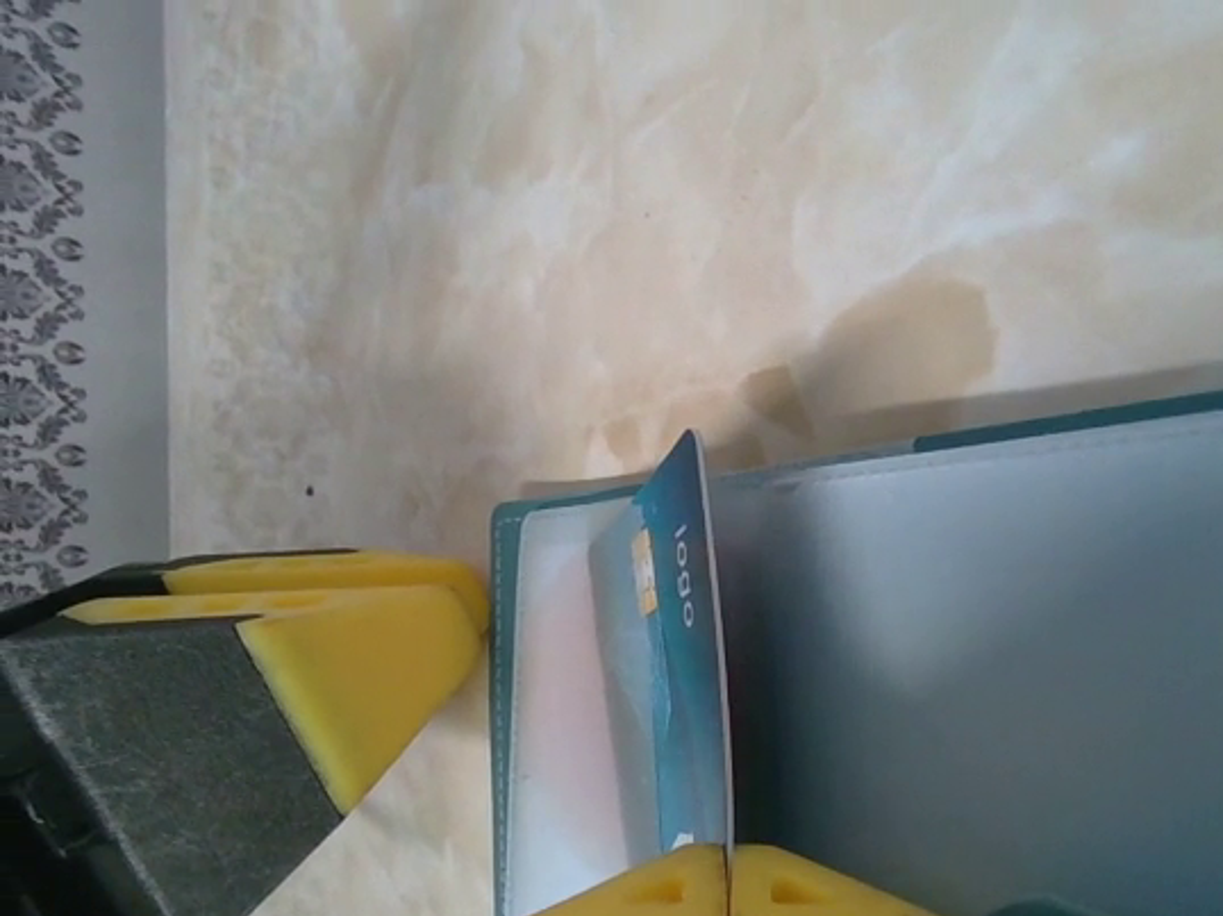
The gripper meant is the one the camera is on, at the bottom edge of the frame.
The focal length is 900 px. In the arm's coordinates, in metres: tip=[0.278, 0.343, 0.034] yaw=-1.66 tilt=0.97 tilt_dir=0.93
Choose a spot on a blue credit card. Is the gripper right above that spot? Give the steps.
Blue credit card: at (653, 567)
Spot straight below the gripper: (836, 860)
Error right in the image ≈ -0.027 m
Error up in the image ≈ 0.034 m
Image right, in the arm's axes = (cos(yaw), sin(yaw)) = (cos(-1.66), sin(-1.66)) = (-0.089, -0.996)
Image up, in the arm's axes = (-sin(yaw), cos(yaw)) = (0.996, -0.089)
Move = error right × image right + error up × image up = -0.027 × (-0.089, -0.996) + 0.034 × (0.996, -0.089) = (0.036, 0.024) m
Target = tip + move = (0.278, 0.343) + (0.036, 0.024) = (0.314, 0.367) m
Distance to move = √(0.036² + 0.024²) = 0.043 m
Lined up (within 0.02 m)? 0.043 ≥ 0.02, so no
